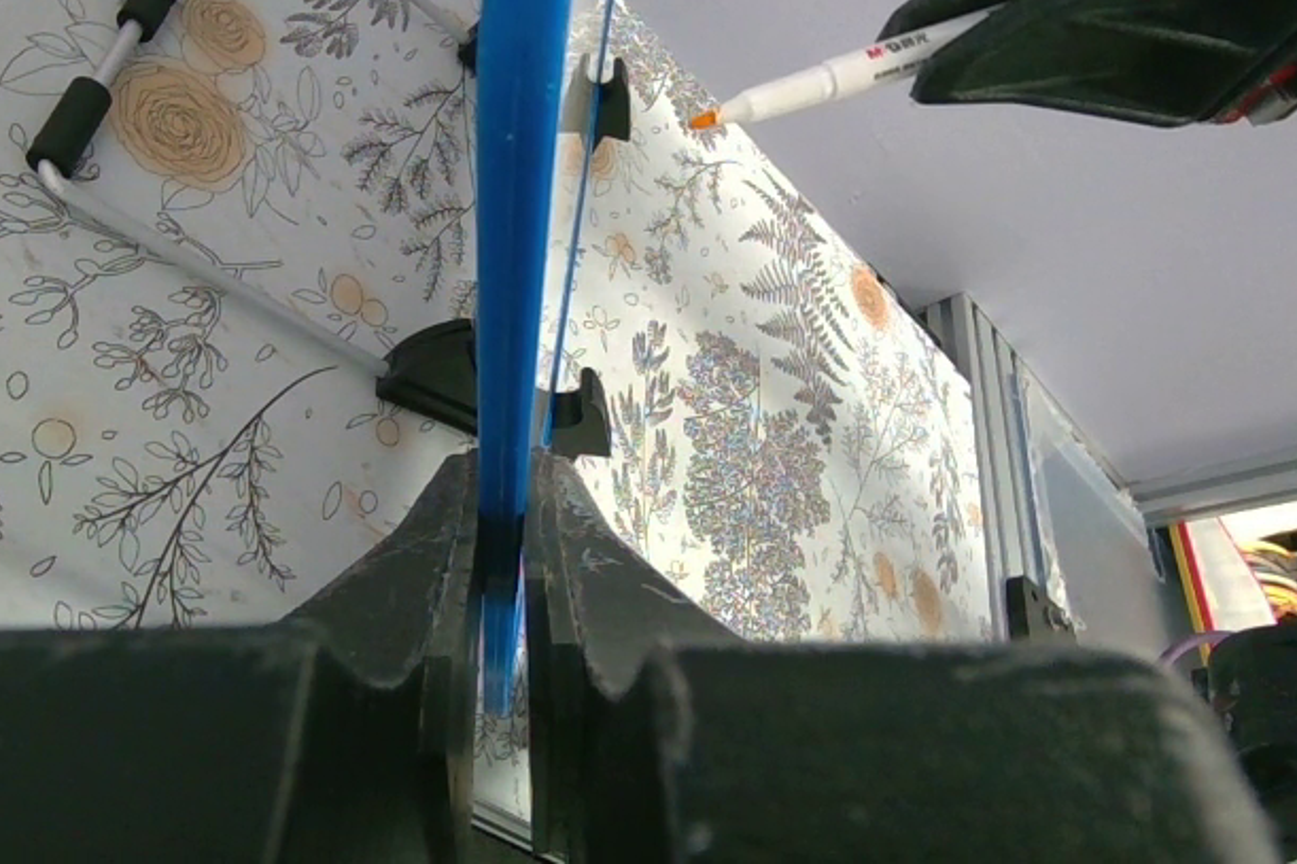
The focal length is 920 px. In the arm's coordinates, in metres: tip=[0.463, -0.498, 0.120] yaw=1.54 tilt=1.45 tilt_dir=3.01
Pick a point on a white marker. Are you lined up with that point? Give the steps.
White marker: pixel (894, 58)
Going straight down, the gripper lands at: (241, 605)
Offset right in the picture ~ 0.071 m
Offset up in the picture ~ 0.110 m
Picture right, in the arm's axes = (cos(yaw), sin(yaw)) = (cos(1.54), sin(1.54)) = (0.031, 1.000)
Picture up, in the arm's axes = (-sin(yaw), cos(yaw)) = (-1.000, 0.031)
Move = offset right * picture right + offset up * picture up = 0.071 * (0.031, 1.000) + 0.110 * (-1.000, 0.031) = (-0.108, 0.074) m
Goal = tip + move = (0.463, -0.498) + (-0.108, 0.074) = (0.355, -0.424) m
Length of the move = sqrt((-0.108)**2 + 0.074**2) = 0.131 m
Lined up (within 0.02 m)? 0.131 >= 0.02, so no
